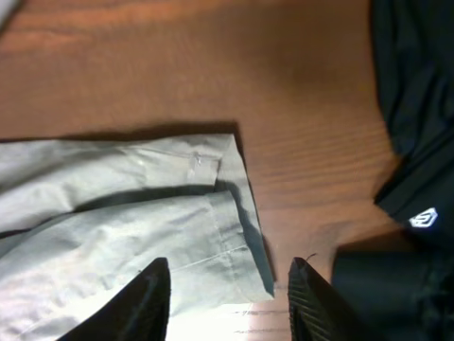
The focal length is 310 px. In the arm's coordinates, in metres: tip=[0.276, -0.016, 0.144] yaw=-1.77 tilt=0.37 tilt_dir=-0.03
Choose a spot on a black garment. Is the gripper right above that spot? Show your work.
Black garment: at (452, 293)
Where the gripper would land: (243, 199)
Gap right in the picture ~ 0.144 m
Gap up in the picture ~ -0.056 m
Picture right, in the arm's axes = (cos(yaw), sin(yaw)) = (cos(-1.77), sin(-1.77)) = (-0.198, -0.980)
Picture up, in the arm's axes = (-sin(yaw), cos(yaw)) = (0.980, -0.198)
Move = gap right * picture right + gap up * picture up = 0.144 * (-0.198, -0.980) + (-0.056) * (0.980, -0.198) = (-0.083, -0.130) m
Target = tip + move = (0.276, -0.016) + (-0.083, -0.130) = (0.193, -0.146) m
Length of the move = sqrt((-0.083)**2 + (-0.130)**2) = 0.154 m
Lined up (within 0.02 m)? 0.154 >= 0.02, so no
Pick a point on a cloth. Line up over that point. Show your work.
Cloth: at (59, 213)
Where the gripper would land: (243, 199)
Gap right in the picture ~ -0.160 m
Gap up in the picture ~ -0.016 m
Picture right, in the arm's axes = (cos(yaw), sin(yaw)) = (cos(-1.77), sin(-1.77)) = (-0.198, -0.980)
Picture up, in the arm's axes = (-sin(yaw), cos(yaw)) = (0.980, -0.198)
Move = gap right * picture right + gap up * picture up = -0.160 * (-0.198, -0.980) + (-0.016) * (0.980, -0.198) = (0.016, 0.160) m
Target = tip + move = (0.276, -0.016) + (0.016, 0.160) = (0.292, 0.144) m
Length of the move = sqrt(0.016**2 + 0.160**2) = 0.161 m
Lined up to begin with (within 0.02 m)? 0.161 >= 0.02, so no
